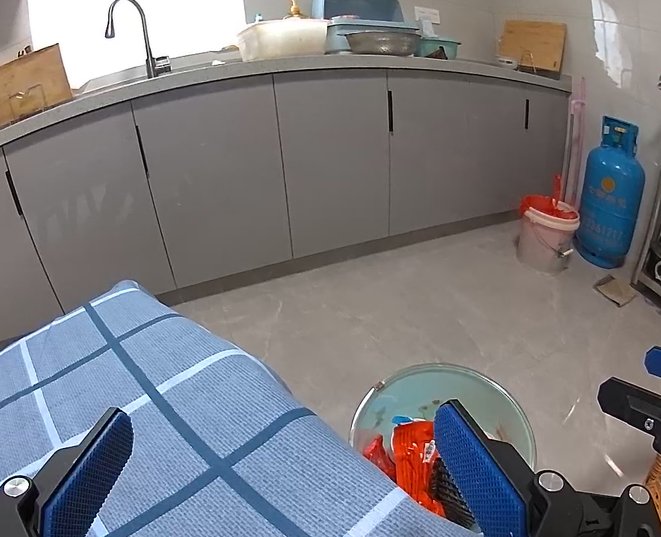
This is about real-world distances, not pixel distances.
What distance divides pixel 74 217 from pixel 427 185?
4.174 feet

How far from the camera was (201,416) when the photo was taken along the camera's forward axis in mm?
274

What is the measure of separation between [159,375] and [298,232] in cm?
101.3

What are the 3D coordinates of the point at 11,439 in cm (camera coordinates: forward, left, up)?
(22.3, 29.5, -15.6)

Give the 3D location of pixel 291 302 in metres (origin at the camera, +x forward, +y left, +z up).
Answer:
(1.243, 0.131, -0.113)

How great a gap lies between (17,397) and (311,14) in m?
1.727

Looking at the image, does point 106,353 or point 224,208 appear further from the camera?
point 224,208

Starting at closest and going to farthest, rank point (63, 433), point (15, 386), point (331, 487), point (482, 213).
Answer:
point (331, 487) → point (63, 433) → point (15, 386) → point (482, 213)

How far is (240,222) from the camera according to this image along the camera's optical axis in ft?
3.898

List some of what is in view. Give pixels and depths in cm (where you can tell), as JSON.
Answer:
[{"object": "blue checked cloth", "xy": [163, 449], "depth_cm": 24.4}, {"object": "blue gas cylinder", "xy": [608, 202]}, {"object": "pink bucket", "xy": [546, 238], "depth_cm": 128.0}]

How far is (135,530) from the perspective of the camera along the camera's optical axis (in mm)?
182

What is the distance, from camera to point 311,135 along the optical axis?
115.0 cm

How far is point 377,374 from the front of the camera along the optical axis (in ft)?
3.141

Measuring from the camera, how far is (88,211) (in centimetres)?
94.4

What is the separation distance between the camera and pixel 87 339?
35.6 centimetres

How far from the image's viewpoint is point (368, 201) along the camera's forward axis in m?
1.360

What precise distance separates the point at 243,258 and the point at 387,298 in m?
0.506

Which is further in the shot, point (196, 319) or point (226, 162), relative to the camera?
point (196, 319)
